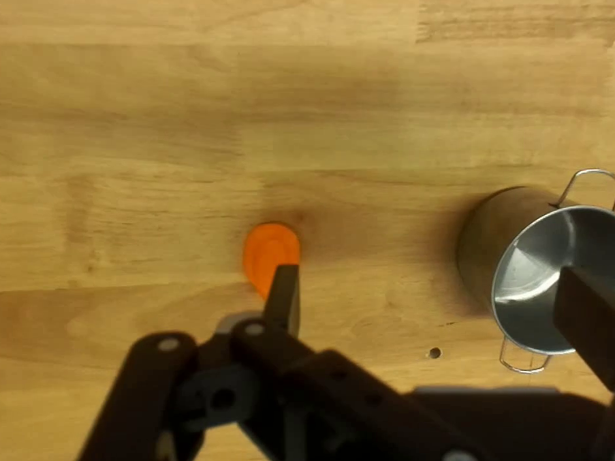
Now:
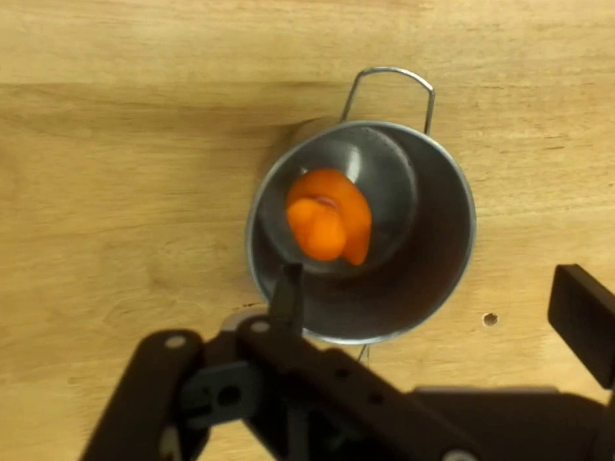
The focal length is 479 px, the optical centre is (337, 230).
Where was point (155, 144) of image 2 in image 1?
[405, 209]
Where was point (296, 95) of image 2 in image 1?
[505, 175]
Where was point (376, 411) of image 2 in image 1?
on the gripper
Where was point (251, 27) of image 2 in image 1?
[481, 131]
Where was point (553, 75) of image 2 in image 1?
out of view
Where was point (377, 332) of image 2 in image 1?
[568, 348]
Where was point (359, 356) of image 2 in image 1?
[524, 365]
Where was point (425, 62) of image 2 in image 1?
[599, 152]
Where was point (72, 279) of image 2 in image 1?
[335, 300]
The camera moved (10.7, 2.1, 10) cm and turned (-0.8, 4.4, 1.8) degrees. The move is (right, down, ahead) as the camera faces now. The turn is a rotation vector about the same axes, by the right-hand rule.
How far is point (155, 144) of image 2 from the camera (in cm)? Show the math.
Match in image 1: (405, 209)
Lens distortion: small
Corrected for the turn = (405, 209) rotated by (0.8, -4.4, -1.8) degrees = (367, 201)
Parallax in x = 367 − 155 = 212 px
Pixels from centre = 367 − 337 = 30 px
Depth = (focal length × move right − pixels from centre × move ahead) ÷ parallax = (479 × 10.7 − 30 × 10) ÷ 212 = (5125.3 − 300) ÷ 212 = 4825.3 ÷ 212 = 22.8 cm
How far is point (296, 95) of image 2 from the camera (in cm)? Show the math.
Match in image 1: (505, 175)
Lens distortion: small
Corrected for the turn = (505, 175) rotated by (0.8, -4.4, -1.8) degrees = (463, 165)
Parallax in x = 463 − 296 = 167 px
Pixels from centre = 463 − 337 = 126 px
Depth = (focal length × move right − pixels from centre × move ahead) ÷ parallax = (479 × 10.7 − 126 × 10) ÷ 167 = (5125.3 − 1260) ÷ 167 = 3865.3 ÷ 167 = 23.1 cm
